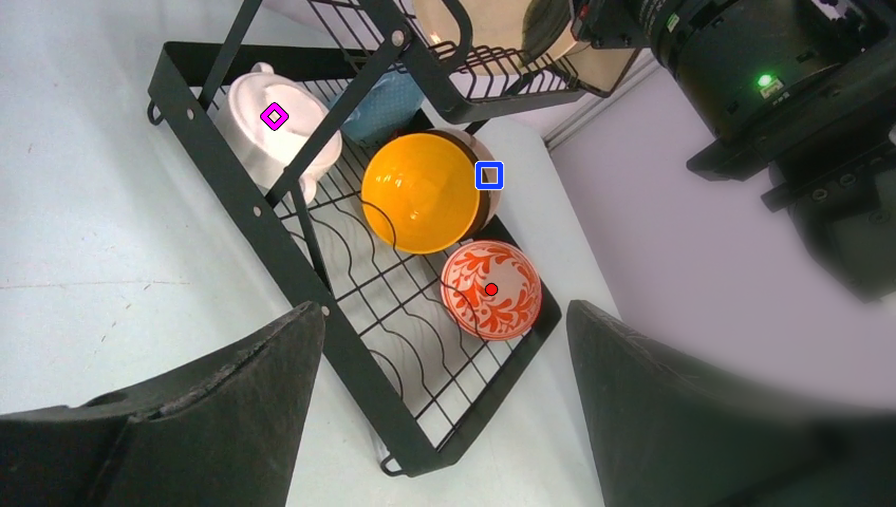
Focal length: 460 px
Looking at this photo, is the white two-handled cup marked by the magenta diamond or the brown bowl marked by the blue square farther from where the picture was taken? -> It would be the brown bowl.
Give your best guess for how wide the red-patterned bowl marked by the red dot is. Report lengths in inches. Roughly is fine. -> Looks like 4 inches.
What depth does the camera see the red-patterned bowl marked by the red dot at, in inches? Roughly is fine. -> I'd estimate 21 inches.
